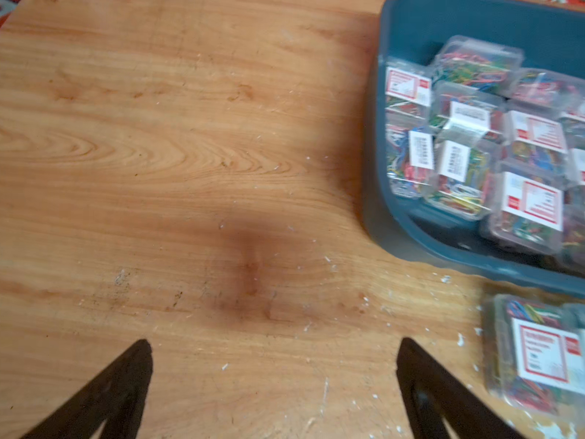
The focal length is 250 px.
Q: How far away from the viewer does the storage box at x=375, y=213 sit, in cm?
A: 18.2
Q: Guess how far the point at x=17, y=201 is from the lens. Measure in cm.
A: 19.1
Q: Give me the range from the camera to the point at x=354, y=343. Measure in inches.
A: 7.6
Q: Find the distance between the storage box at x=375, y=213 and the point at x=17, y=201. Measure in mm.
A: 294
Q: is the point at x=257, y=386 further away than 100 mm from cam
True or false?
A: true
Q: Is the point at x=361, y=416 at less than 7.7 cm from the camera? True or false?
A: false
